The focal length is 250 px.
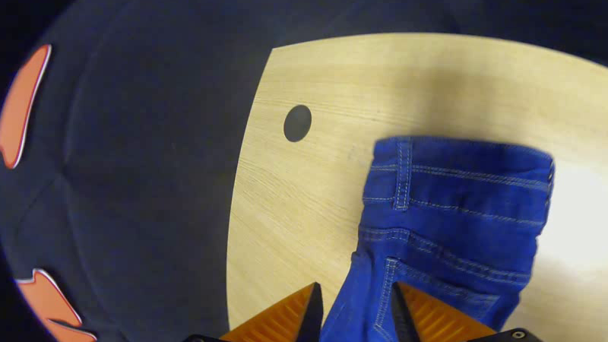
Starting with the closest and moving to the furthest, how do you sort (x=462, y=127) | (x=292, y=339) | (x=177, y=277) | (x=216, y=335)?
(x=292, y=339) < (x=462, y=127) < (x=177, y=277) < (x=216, y=335)

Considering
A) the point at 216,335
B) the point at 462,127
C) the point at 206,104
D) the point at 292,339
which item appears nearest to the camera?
the point at 292,339

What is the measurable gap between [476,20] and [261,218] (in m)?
0.72

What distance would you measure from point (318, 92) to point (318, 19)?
8.45 inches

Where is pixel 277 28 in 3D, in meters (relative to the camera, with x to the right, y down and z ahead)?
(-0.058, -0.279, 0.355)

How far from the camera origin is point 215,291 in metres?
0.46

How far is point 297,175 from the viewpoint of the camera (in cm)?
32.0

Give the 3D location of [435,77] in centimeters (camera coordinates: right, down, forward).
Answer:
(11.8, -10.4, 19.0)

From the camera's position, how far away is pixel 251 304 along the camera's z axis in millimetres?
423

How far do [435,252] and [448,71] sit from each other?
0.19 meters

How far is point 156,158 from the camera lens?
30.1 centimetres

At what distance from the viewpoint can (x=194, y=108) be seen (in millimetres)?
320

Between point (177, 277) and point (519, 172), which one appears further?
point (177, 277)

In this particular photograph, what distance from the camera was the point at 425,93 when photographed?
19.8 centimetres

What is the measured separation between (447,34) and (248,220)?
41.5 centimetres

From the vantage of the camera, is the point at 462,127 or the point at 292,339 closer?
the point at 292,339

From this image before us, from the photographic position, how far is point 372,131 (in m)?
0.24

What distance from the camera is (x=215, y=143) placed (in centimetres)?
37.1

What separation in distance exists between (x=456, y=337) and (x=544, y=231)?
0.433 feet

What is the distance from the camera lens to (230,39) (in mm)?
309

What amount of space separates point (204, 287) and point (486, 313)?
0.51 meters

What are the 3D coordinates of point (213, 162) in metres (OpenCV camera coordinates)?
(-0.150, -0.018, 0.381)
